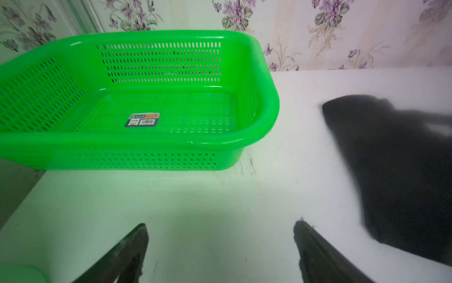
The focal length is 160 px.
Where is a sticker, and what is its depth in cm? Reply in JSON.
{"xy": [140, 119], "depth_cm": 28.8}
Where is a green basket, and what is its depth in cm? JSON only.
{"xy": [74, 87], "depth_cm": 30.7}
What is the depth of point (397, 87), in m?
0.335
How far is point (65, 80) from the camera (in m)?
0.292
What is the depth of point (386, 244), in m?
0.157
